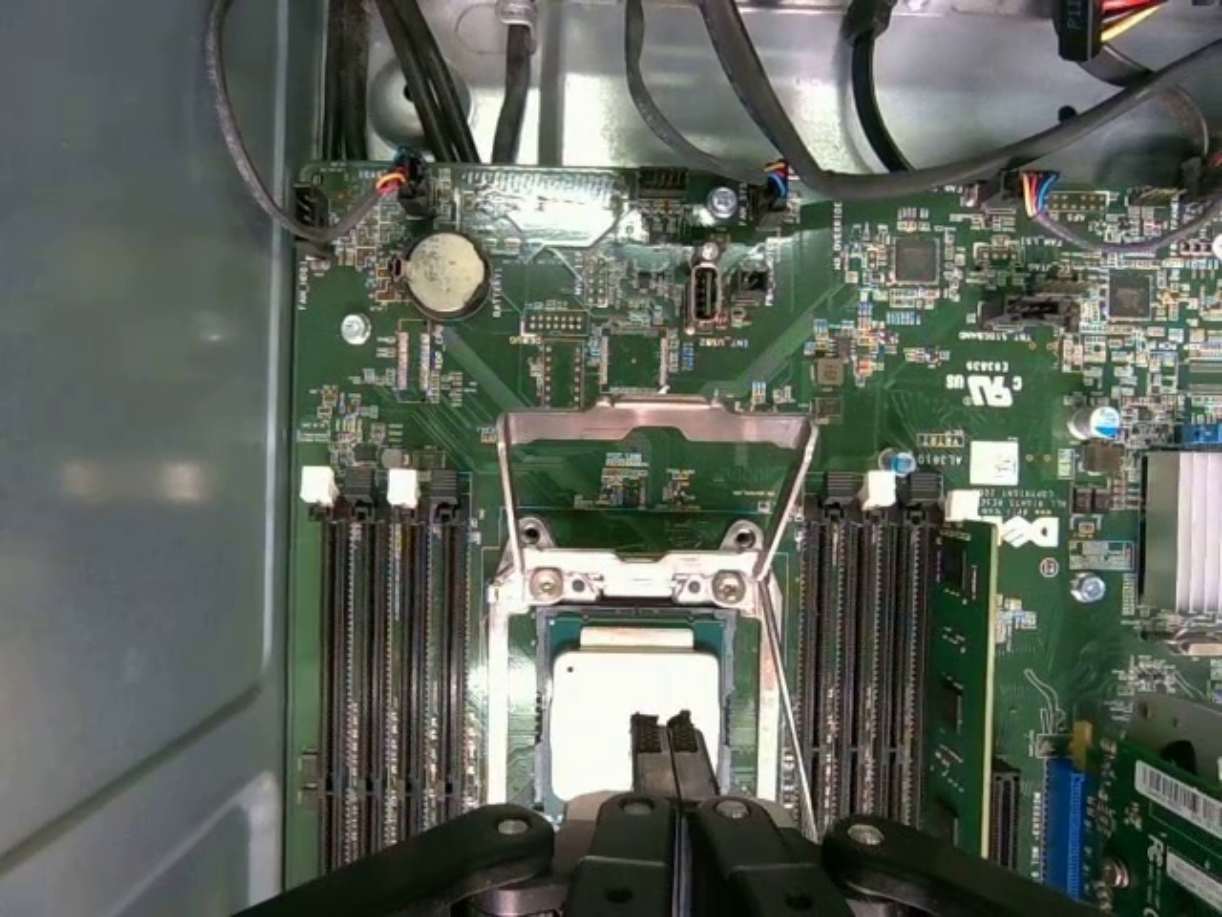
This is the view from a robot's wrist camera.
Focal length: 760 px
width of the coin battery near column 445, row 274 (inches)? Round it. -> 1 inch
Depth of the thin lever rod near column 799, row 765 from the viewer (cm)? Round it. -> 20 centimeters
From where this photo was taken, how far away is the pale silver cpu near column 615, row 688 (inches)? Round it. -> 8 inches
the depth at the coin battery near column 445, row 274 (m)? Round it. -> 0.19 meters
